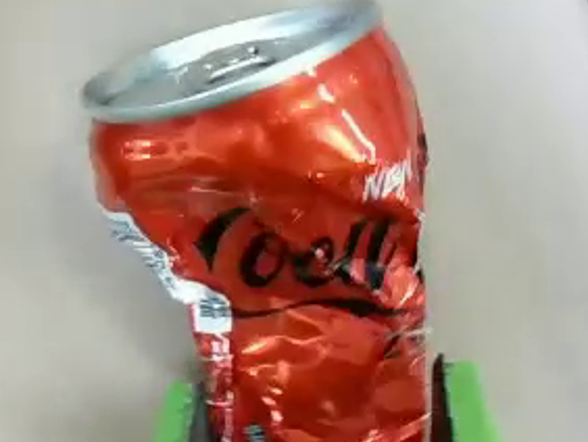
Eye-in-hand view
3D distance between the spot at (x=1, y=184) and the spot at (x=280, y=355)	77 millimeters.
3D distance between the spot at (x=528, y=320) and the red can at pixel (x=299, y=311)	75 millimeters.
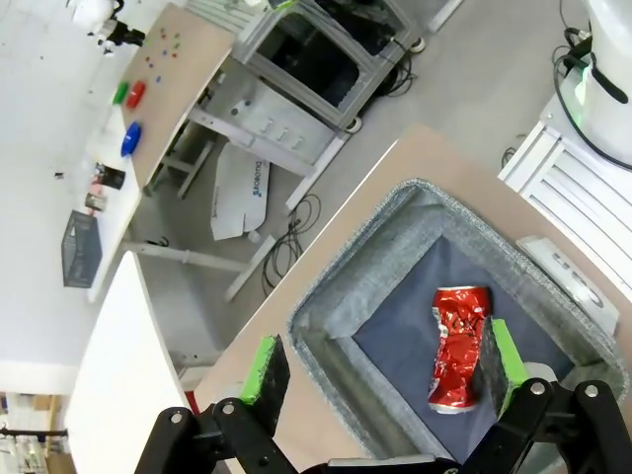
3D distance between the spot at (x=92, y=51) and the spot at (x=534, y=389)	2621 millimeters.
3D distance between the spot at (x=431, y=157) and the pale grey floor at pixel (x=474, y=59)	1123 millimeters.
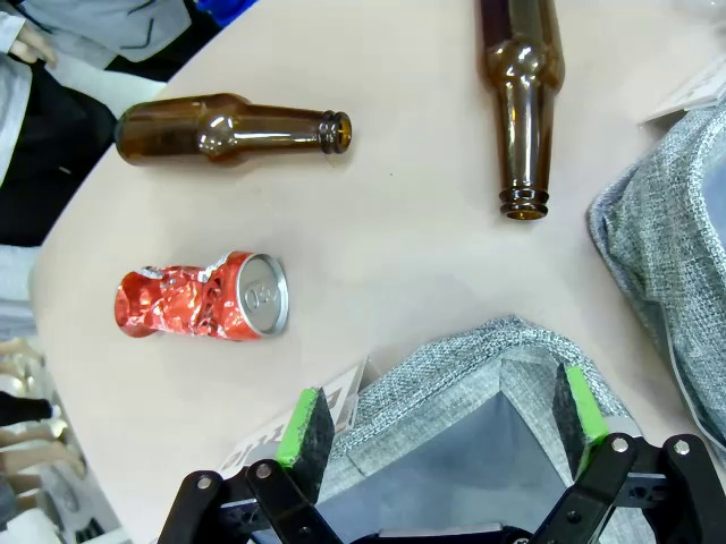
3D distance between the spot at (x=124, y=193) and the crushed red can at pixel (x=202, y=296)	172 millimeters.
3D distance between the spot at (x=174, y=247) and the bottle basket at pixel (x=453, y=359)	236 millimeters.
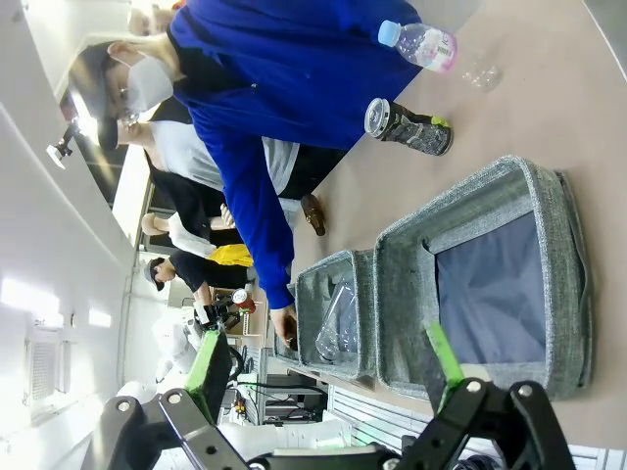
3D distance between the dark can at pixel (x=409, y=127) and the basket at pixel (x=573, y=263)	307 millimeters.
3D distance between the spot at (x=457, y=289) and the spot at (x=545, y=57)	325 millimeters.
